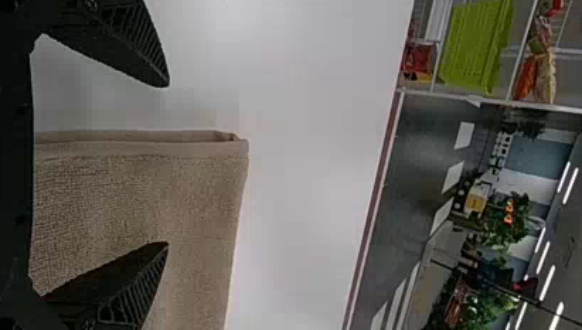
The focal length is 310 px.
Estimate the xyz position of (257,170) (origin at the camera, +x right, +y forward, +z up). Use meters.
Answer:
(-0.036, 0.326, -0.006)

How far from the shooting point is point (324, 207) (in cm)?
45.9

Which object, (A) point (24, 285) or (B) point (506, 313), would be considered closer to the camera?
(A) point (24, 285)

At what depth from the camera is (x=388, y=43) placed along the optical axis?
0.477 metres

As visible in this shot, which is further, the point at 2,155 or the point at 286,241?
the point at 286,241

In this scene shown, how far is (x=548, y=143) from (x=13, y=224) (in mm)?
14713

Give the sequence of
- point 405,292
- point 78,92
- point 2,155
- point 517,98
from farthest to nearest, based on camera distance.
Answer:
point 405,292 → point 517,98 → point 78,92 → point 2,155

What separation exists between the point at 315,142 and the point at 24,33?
311mm

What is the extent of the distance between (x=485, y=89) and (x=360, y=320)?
359.1cm

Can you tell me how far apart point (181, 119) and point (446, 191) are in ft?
23.910

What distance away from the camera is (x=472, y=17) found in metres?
1.191

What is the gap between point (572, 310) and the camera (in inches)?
240.53

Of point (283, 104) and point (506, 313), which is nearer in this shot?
point (283, 104)

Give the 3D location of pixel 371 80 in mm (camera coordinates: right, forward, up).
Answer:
(123, 465, 129)

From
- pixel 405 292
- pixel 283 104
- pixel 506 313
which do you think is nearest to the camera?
pixel 283 104

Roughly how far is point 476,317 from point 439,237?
490.5 centimetres

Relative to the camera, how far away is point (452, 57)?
4.098ft

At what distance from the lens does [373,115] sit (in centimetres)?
50.1

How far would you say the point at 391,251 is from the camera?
13.917 feet

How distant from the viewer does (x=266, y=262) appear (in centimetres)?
38.5

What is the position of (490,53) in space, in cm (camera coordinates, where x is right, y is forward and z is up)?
(76.4, 116.2, 42.9)

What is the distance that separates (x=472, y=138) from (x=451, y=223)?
223.8 centimetres

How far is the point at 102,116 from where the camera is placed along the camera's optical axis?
0.210 m
